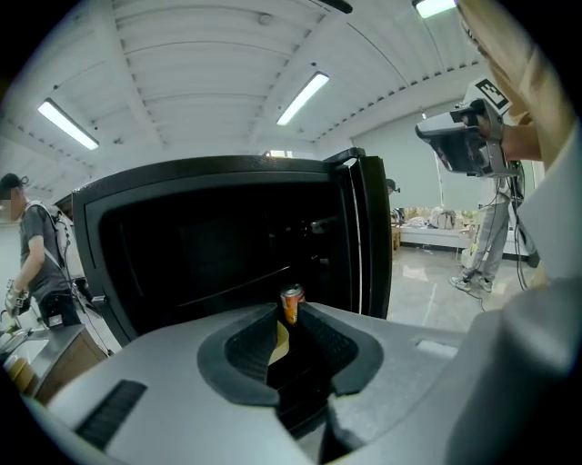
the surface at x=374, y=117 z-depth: 2.07 meters
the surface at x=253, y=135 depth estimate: 2.52 meters
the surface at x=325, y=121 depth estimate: 2.57 meters
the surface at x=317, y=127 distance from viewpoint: 2.82 meters
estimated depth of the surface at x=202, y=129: 2.02 meters
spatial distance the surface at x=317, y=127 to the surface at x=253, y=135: 1.57 meters
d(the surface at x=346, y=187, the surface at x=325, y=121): 3.51 meters
